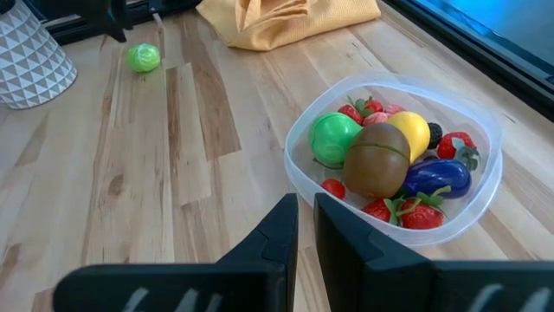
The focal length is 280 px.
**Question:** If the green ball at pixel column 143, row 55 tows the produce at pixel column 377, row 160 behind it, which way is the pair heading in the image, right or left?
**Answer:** Left.

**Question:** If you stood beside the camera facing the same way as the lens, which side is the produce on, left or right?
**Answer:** Right.

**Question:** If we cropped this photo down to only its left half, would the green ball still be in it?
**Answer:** Yes.

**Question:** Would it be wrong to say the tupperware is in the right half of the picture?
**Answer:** No.

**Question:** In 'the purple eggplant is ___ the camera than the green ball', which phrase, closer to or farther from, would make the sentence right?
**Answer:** Closer to.

